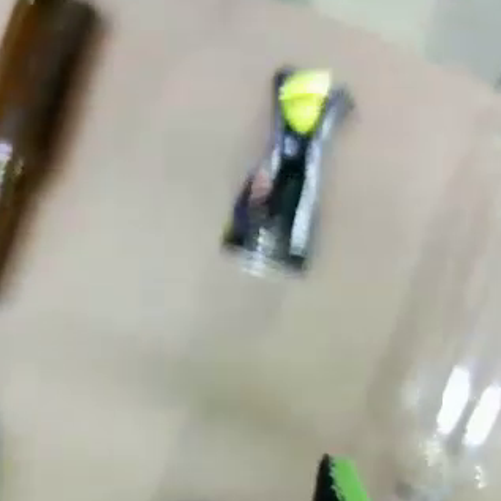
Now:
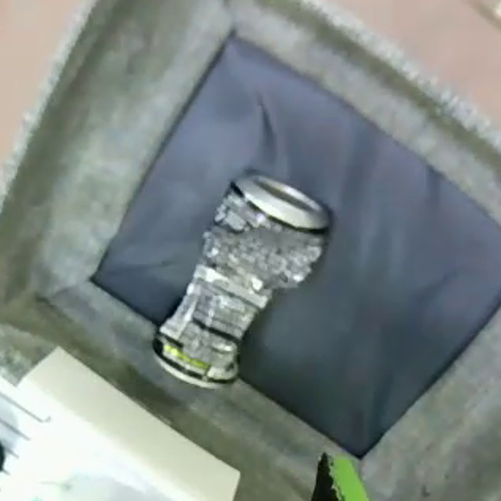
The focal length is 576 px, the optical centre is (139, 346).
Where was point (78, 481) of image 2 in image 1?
out of view
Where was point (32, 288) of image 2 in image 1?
out of view
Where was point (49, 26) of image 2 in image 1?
out of view
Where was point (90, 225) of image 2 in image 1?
out of view
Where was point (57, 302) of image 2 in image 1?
out of view
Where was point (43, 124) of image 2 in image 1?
out of view
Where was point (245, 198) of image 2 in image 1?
out of view
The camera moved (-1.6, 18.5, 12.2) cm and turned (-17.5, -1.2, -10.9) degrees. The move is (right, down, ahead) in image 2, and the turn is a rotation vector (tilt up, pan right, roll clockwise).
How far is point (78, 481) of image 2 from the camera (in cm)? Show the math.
Match in image 1: out of view, so can't triangulate
Depth ~ 57.9 cm
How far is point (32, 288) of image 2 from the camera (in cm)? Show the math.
Match in image 1: out of view, so can't triangulate
Depth ~ 33.7 cm
